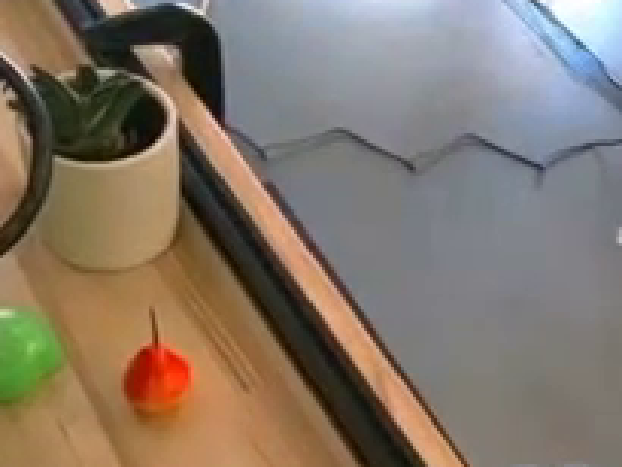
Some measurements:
- viewer distance to point <550, 289>: 1.7 m
- farther from viewpoint point <596, 119> vs point <107, 341>: Point <596, 119>
- point <502, 25> depth (from camera): 2.4 m
- point <459, 186> distance from lens: 1.9 m
- range to point <541, 250>: 1.8 m
- point <216, 244> camera distance: 0.6 m
